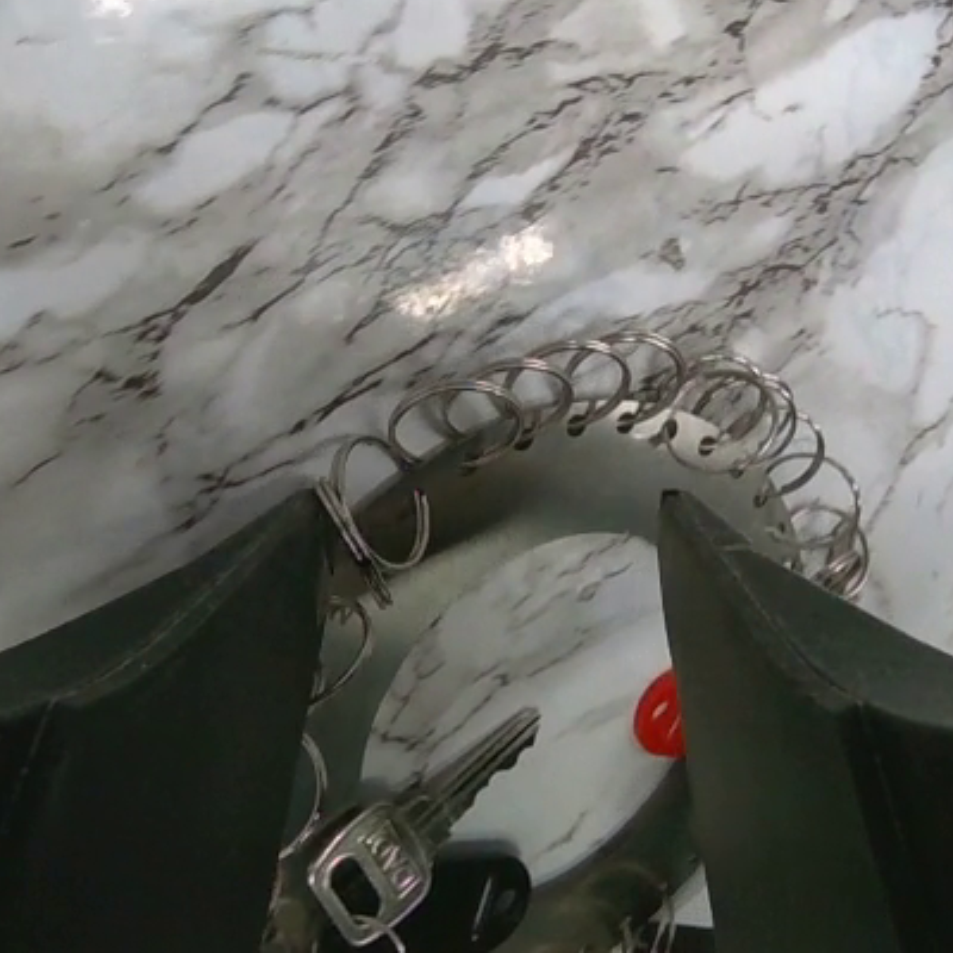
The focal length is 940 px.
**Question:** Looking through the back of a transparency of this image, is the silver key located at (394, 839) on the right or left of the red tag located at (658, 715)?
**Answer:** right

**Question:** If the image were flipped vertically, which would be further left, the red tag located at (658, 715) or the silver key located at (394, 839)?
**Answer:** the silver key

